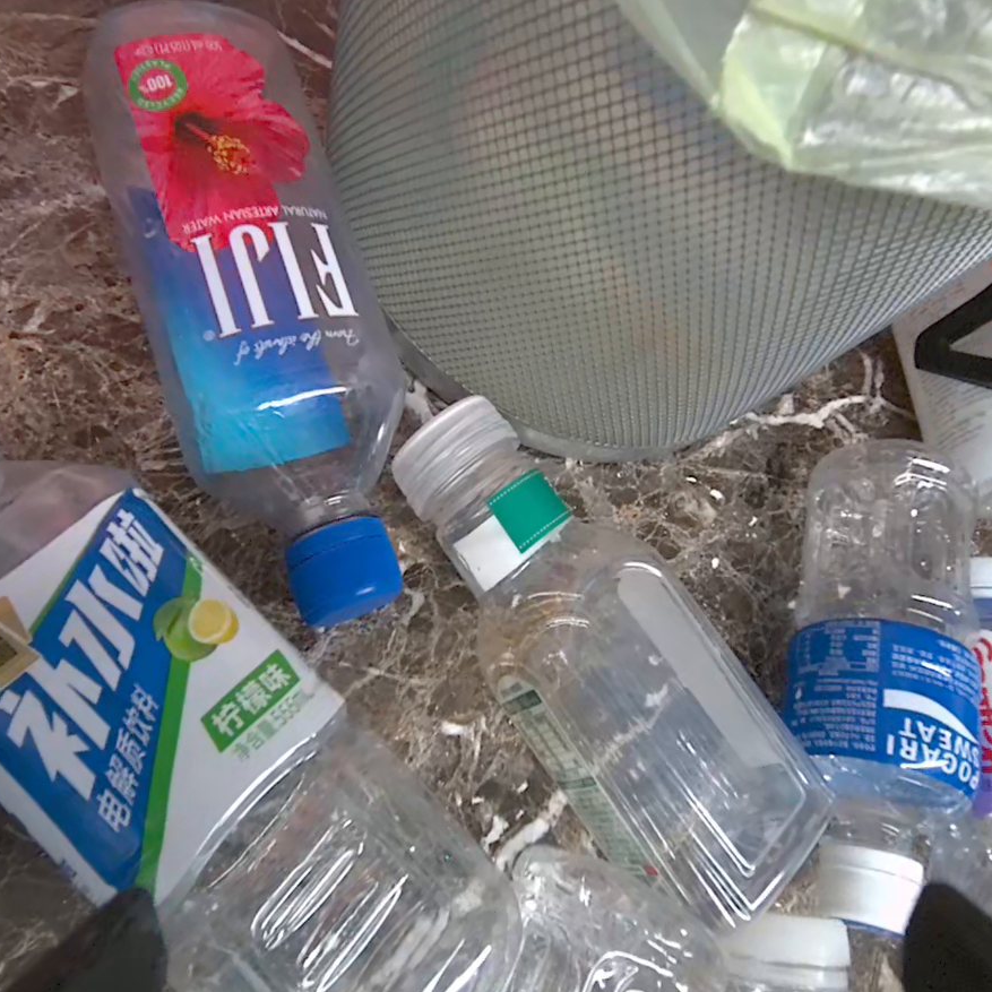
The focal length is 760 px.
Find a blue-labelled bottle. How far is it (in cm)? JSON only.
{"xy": [883, 648], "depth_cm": 25.6}
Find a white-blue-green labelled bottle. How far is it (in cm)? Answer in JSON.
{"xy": [145, 724], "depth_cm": 16.3}
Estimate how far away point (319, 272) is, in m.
0.215
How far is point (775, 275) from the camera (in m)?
0.207
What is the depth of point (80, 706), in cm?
16.1
